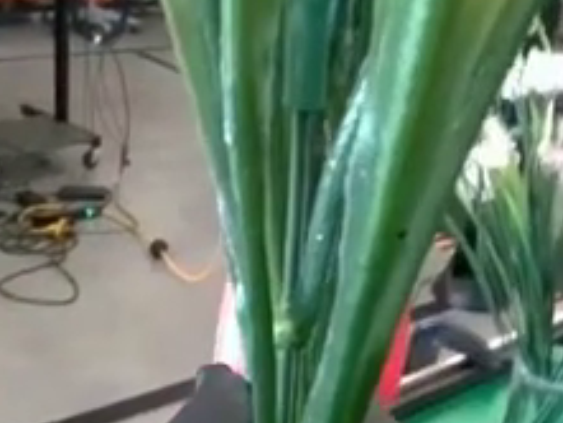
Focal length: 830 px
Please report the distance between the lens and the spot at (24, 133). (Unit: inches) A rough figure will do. The camera is 135 inches from the spot at (24, 133).
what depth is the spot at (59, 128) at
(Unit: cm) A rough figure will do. Depth: 353 centimeters.
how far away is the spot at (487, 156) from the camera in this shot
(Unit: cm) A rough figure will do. Depth: 43 centimeters.
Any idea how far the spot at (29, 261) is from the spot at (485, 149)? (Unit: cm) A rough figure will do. Around 240 centimeters.
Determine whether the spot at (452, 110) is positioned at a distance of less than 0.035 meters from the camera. Nope.
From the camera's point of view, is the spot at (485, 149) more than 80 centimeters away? Nope.
